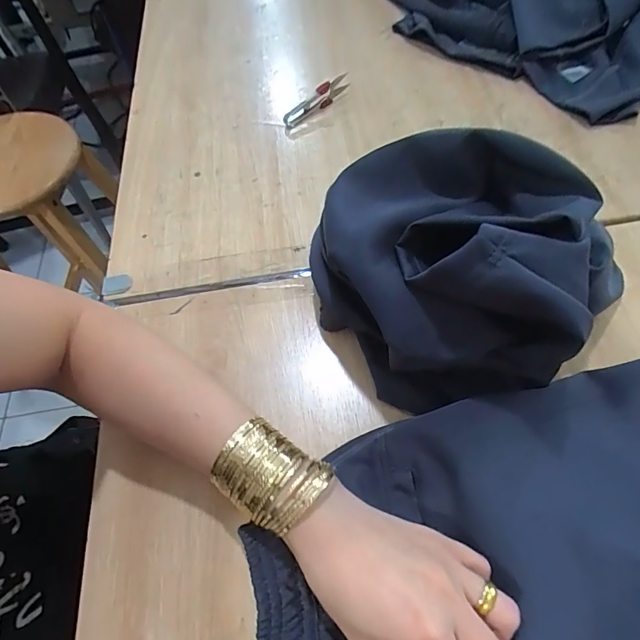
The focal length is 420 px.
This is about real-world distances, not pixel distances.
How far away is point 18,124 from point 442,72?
0.855 meters

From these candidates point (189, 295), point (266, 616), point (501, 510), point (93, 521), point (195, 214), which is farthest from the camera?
point (195, 214)

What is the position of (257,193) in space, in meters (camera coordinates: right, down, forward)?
(-0.069, -0.139, 0.465)

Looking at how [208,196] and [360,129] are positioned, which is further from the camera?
[360,129]

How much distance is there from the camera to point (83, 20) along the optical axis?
200.5cm

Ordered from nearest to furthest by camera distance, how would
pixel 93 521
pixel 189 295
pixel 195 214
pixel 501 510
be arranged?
pixel 501 510 → pixel 93 521 → pixel 189 295 → pixel 195 214

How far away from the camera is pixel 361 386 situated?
1.161 ft

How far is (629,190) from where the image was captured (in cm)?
42.9

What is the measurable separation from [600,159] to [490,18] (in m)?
0.261

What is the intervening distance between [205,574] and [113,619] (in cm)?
6.3

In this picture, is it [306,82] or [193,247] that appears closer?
[193,247]

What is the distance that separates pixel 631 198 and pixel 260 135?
1.368 ft

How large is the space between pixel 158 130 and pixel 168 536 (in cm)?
50.2

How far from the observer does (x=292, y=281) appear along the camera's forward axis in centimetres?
40.3

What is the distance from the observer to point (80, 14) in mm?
1967

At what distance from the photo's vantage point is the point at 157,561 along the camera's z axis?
0.942ft

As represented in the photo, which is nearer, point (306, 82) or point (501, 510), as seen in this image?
point (501, 510)

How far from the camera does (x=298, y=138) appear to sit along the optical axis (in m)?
0.514

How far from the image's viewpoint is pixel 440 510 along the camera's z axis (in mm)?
277

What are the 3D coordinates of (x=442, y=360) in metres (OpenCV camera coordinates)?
(0.084, 0.028, 0.289)

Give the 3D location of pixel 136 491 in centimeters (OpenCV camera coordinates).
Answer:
(-13.5, 12.7, 31.1)

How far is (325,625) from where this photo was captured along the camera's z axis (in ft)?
0.801

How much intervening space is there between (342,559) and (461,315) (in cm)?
16.3
